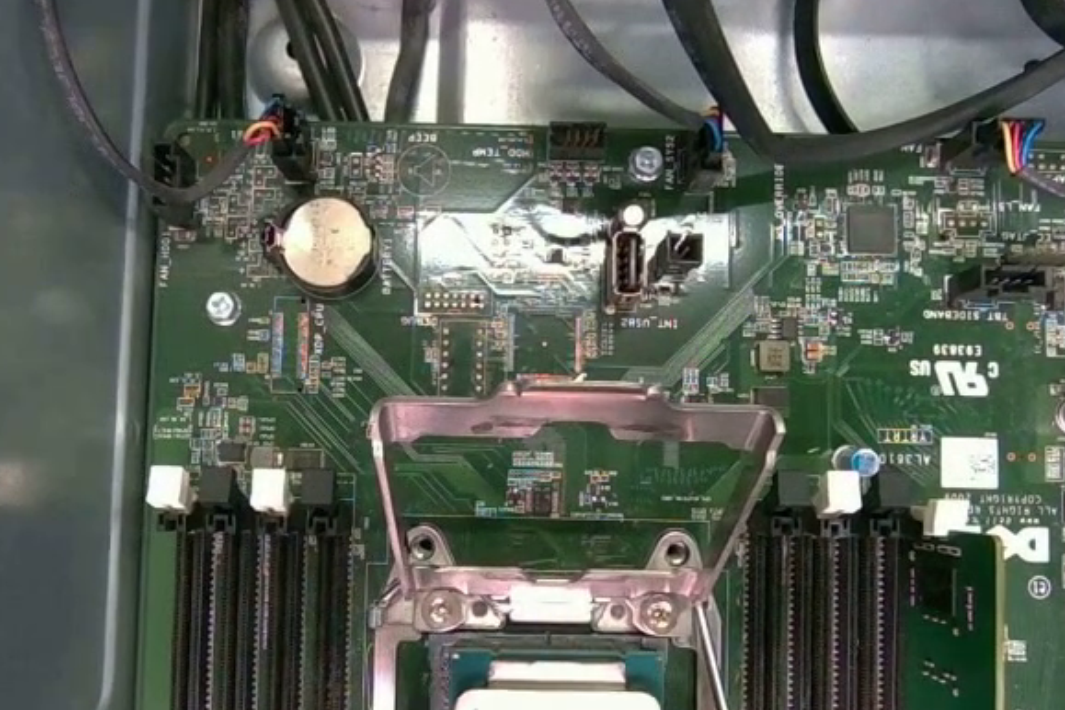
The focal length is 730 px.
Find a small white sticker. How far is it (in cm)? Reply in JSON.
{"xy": [968, 458], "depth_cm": 16.4}
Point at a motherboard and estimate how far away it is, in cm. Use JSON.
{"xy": [898, 302], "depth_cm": 16.6}
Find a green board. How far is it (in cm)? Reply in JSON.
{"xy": [480, 298], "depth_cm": 16.5}
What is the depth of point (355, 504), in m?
0.162
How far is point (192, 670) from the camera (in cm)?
15.6
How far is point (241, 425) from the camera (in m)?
0.163
